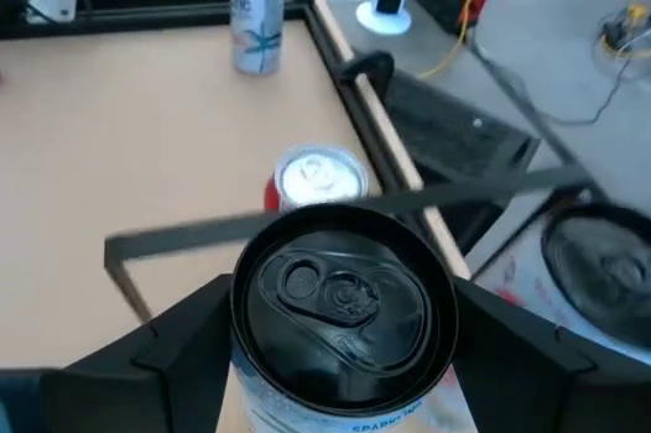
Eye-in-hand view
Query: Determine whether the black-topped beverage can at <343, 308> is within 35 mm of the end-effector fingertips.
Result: yep
